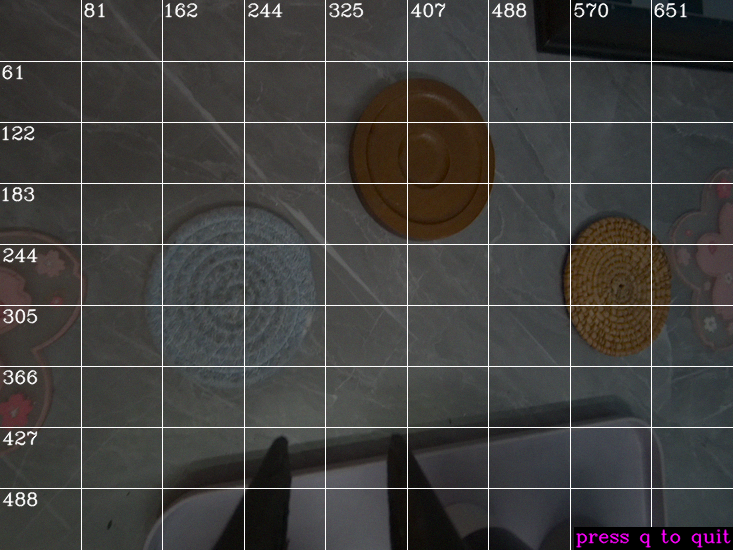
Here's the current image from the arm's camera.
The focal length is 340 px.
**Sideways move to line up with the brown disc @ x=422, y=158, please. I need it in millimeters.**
65 millimetres to the right

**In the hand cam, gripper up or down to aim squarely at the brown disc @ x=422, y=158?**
up

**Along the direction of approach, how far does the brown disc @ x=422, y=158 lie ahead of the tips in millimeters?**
194 millimetres

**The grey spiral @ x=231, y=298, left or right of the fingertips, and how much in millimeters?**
66 millimetres to the left

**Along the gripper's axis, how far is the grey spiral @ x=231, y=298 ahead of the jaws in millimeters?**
124 millimetres

